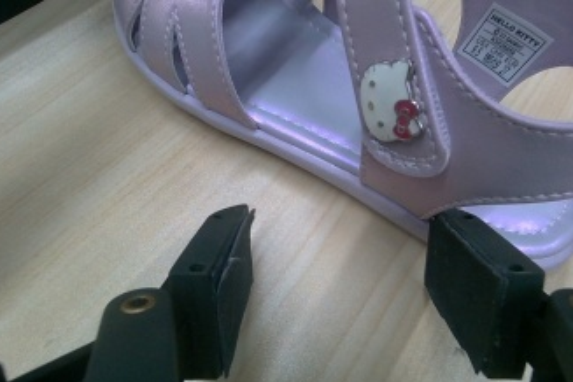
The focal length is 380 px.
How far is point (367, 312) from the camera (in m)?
0.107
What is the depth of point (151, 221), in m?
0.116
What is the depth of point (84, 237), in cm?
11.3
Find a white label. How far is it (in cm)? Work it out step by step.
Position in the image: (505, 44)
Opposite edges: (477, 26), (530, 63)
Size in pixels = √((530 - 477)² + (63 - 26)²) = 65 px
True size ≈ 1.9 cm
Depth = focal length × true size / size in pixels = 380 × 1.9 / 65 = 11.1 cm
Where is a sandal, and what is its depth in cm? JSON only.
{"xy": [412, 139], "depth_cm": 8.4}
